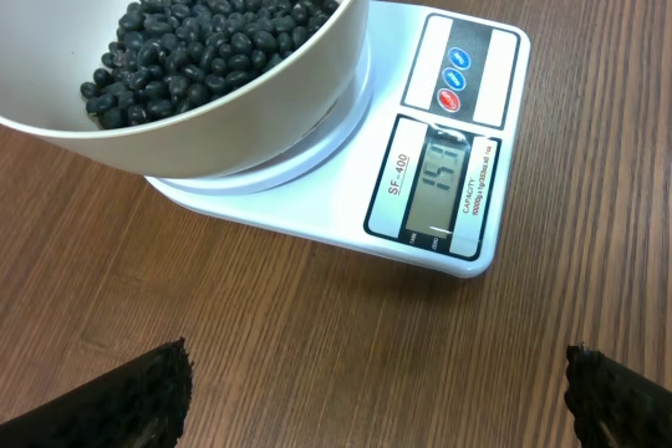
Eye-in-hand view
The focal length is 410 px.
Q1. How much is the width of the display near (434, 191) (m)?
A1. 0.019

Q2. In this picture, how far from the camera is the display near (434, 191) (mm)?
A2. 199

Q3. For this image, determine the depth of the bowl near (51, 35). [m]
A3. 0.190

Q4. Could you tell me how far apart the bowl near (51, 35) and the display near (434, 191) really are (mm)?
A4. 197

